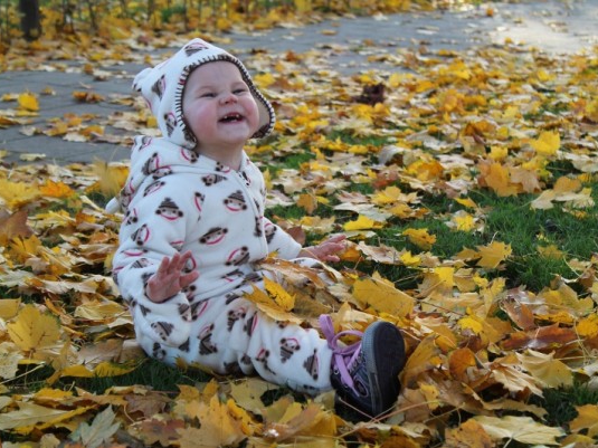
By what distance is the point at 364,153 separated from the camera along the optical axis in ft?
15.8

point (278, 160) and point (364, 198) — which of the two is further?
point (278, 160)

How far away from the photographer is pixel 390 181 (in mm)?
4120

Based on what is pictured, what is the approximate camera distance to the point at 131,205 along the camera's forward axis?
97.6 inches

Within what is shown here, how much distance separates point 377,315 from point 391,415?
54cm

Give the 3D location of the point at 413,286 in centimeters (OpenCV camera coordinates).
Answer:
(37, 21, 299)

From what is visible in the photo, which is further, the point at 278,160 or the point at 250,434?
the point at 278,160

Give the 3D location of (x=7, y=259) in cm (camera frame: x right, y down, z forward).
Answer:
(-103, 13, 324)

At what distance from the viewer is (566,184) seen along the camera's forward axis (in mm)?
3750

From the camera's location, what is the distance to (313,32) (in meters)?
9.91

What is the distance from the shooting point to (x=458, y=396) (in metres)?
2.10

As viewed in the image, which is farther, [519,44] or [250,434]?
[519,44]

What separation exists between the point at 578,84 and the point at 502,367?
5.37 metres

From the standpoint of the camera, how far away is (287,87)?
679 cm

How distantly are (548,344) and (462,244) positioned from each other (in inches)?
37.4

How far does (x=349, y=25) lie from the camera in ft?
35.1

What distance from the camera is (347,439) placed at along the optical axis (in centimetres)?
204

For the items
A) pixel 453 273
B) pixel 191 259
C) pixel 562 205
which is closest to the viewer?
pixel 191 259

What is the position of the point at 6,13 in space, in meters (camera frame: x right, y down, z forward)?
(-2.69, -1.93, 8.40)

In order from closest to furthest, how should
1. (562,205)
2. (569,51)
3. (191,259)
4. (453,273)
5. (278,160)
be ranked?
(191,259) < (453,273) < (562,205) < (278,160) < (569,51)

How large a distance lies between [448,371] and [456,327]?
1.09ft

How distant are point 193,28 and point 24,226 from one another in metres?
6.49

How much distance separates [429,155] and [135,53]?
4467 millimetres
